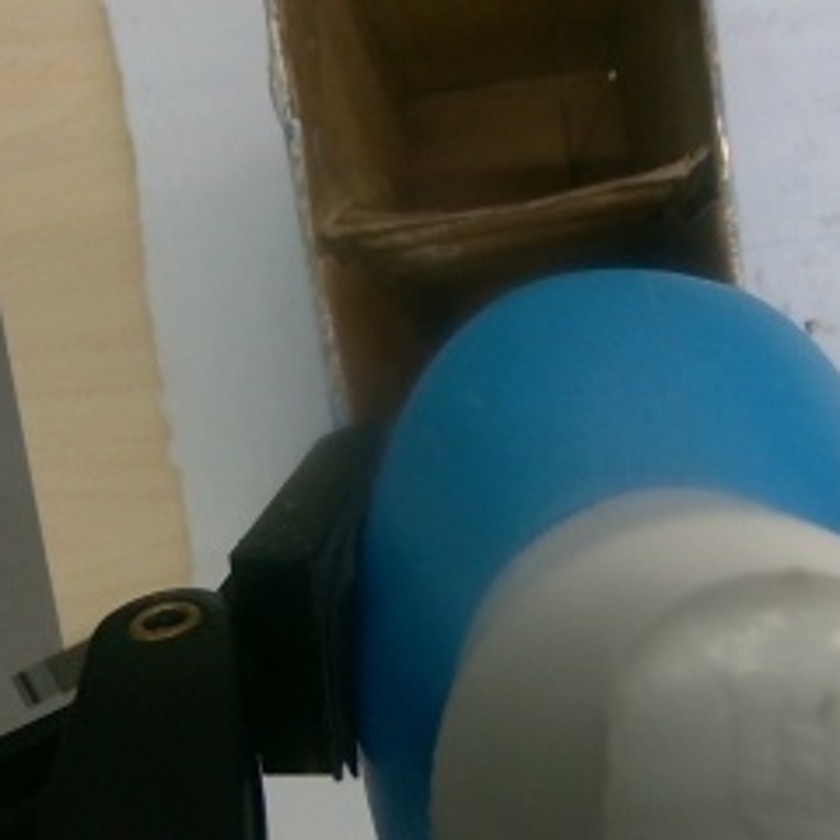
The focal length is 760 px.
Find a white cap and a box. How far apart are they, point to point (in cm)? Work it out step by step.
White cap: at (715, 691), depth ≈ 5.2 cm
Box: at (505, 141), depth ≈ 34.4 cm
Offset in the image plane ≈ 14.7 cm
Depth offset = 34.4 − 5.2 = 29.2 cm
Distance = √(offset in the image plane² + depth offset²) = √(14.7² + 29.2²) = 32.7 cm
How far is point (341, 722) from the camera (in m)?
0.079
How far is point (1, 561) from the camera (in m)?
1.056
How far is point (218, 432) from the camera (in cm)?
36.7
